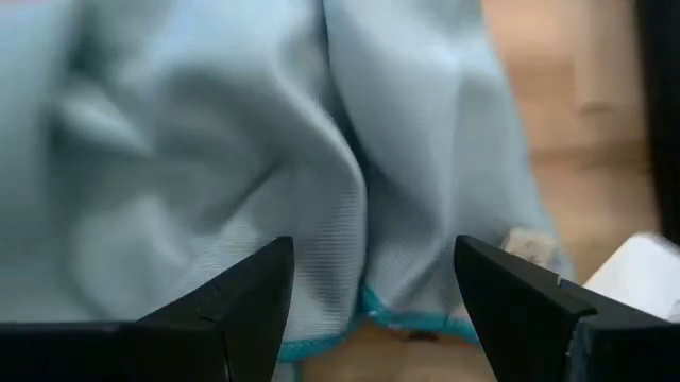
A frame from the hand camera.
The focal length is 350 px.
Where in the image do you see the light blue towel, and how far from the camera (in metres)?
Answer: [266, 159], 0.11 m
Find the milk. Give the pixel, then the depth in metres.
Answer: I can't find the milk in this picture.
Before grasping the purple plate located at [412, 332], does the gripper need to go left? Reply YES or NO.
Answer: This photo doesn't show any purple plate.
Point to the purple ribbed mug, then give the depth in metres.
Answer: I don't see any purple ribbed mug in this image.
